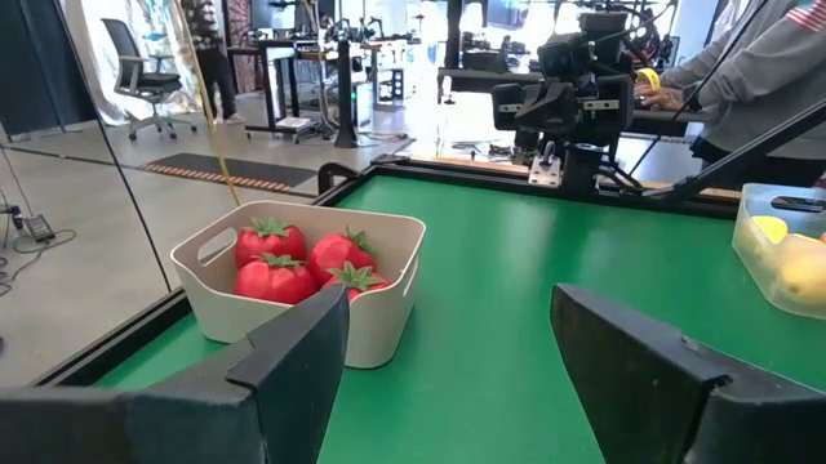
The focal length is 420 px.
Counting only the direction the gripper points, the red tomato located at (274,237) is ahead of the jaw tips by 11.0 inches.
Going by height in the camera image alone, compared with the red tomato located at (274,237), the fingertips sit lower.
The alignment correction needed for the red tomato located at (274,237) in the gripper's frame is 5.8 inches left and 3.2 inches down.
